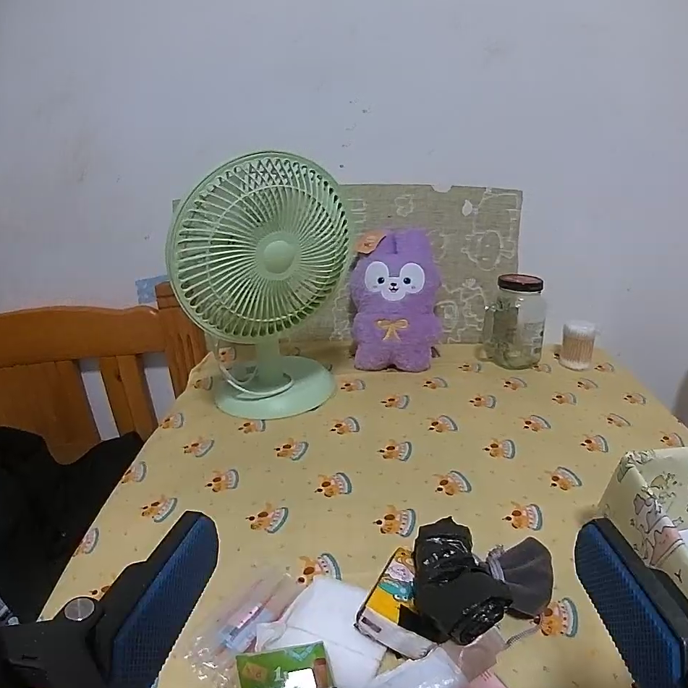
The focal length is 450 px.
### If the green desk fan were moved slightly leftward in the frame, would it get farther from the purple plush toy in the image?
Yes

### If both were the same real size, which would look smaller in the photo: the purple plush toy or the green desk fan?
The purple plush toy

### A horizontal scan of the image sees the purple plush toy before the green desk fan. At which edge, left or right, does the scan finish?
Left

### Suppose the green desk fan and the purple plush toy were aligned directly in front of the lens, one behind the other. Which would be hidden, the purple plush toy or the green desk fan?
The purple plush toy

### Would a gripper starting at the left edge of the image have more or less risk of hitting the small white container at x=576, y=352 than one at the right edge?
Less

